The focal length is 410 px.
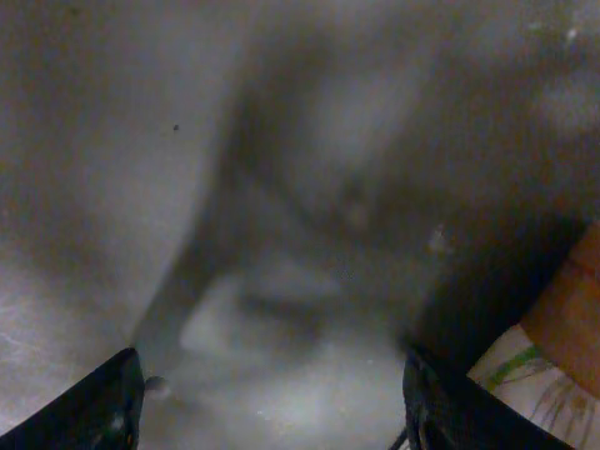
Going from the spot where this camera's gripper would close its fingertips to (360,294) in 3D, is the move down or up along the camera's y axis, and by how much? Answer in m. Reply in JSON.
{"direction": "up", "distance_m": 0.018}

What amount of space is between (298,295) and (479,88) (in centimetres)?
5.8

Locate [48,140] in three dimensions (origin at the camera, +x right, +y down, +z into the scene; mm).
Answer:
(-50, -17, 78)

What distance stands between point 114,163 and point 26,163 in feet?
0.058

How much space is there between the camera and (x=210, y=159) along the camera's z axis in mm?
83

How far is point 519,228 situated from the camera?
9.4cm

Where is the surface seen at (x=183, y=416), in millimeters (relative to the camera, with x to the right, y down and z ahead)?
(-29, 48, 99)

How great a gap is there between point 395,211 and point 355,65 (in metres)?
0.032

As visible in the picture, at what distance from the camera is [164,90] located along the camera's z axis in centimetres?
7.8

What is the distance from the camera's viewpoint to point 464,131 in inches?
3.40

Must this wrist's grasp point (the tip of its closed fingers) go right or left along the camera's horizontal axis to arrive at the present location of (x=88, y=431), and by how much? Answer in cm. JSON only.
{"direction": "left", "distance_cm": 2.9}

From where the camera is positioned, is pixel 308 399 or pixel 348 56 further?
pixel 308 399

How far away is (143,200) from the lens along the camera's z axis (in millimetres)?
83

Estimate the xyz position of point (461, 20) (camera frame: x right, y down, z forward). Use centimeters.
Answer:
(3.1, -4.0, 8.0)

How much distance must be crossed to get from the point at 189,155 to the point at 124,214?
19mm

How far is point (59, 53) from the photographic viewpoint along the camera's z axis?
0.243 ft

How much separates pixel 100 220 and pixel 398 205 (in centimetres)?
6.4

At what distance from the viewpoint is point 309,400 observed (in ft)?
0.331

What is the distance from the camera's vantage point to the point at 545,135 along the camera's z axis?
8.9cm

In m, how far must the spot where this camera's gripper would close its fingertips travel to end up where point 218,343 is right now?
0.014

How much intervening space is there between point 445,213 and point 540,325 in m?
0.028

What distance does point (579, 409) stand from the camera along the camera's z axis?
2.62 inches

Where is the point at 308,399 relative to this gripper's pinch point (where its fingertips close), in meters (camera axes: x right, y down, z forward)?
(0.008, 0.009, 0.006)
